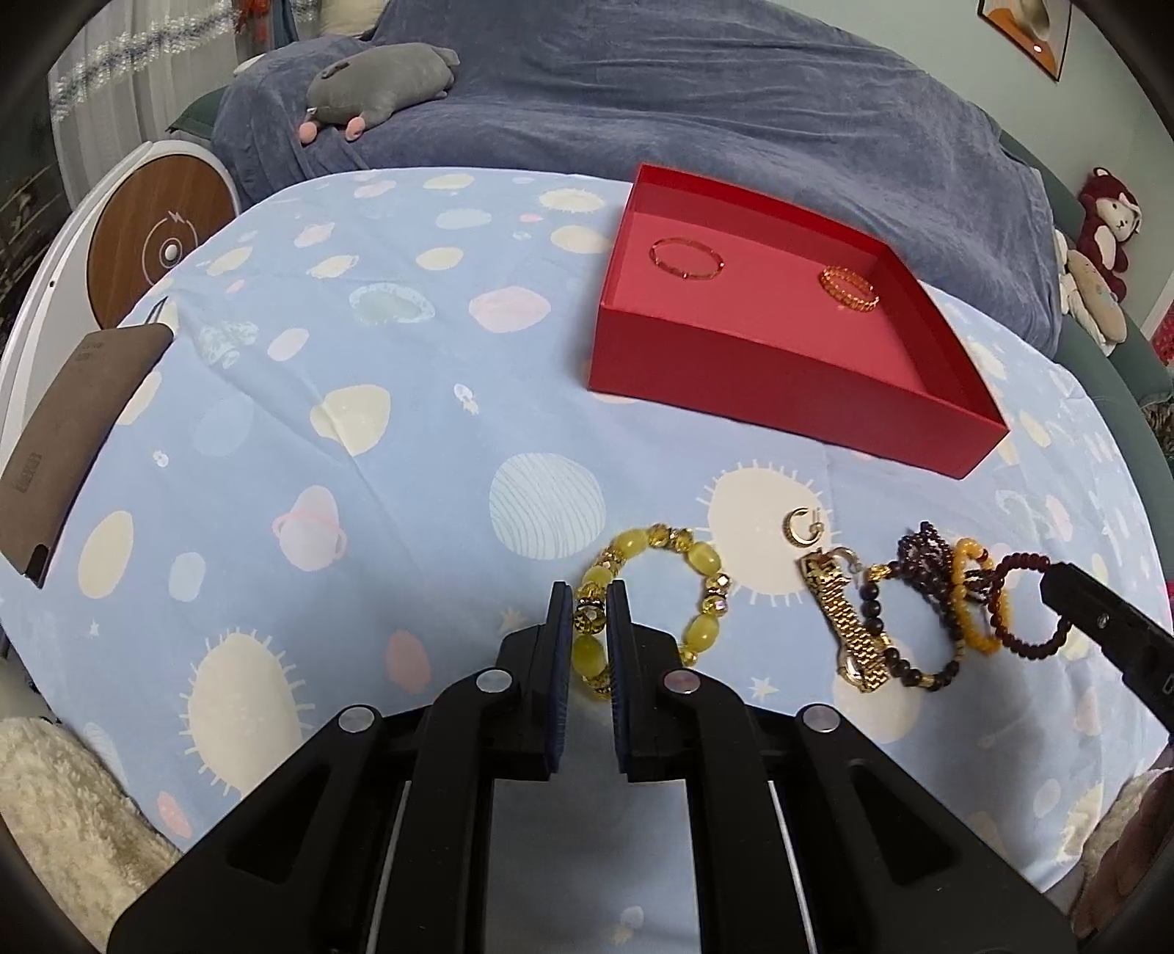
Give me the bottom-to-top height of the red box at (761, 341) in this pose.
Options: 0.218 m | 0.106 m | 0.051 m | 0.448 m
0.051 m

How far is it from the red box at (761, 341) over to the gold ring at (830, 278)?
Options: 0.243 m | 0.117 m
0.243 m

